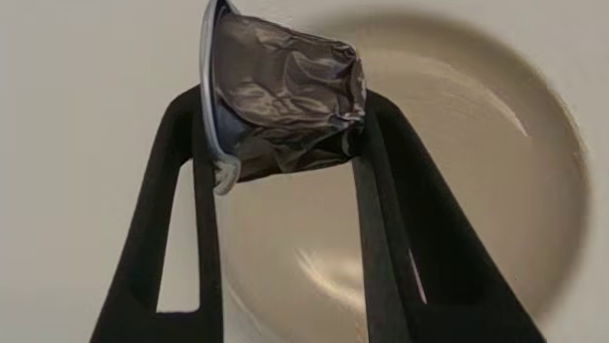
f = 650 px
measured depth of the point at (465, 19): 16.8 inches
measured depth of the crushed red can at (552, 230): Not in this picture
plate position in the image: (486, 187)
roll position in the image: Can't see any roll
